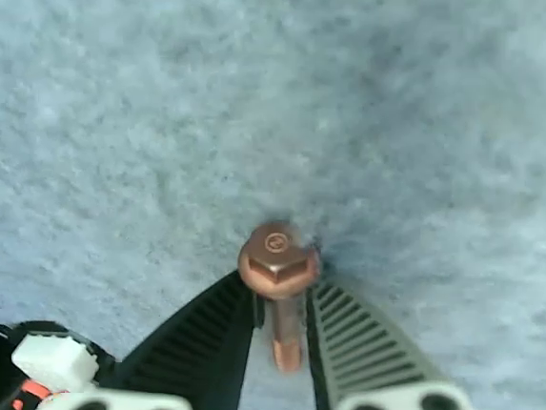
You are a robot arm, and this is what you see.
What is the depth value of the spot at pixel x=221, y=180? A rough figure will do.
Approximately 4 inches.

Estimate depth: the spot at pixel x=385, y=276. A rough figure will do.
Approximately 4 inches.

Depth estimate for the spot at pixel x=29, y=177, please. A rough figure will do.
Approximately 5 inches.

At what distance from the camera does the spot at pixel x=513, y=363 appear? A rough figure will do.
Approximately 4 inches.

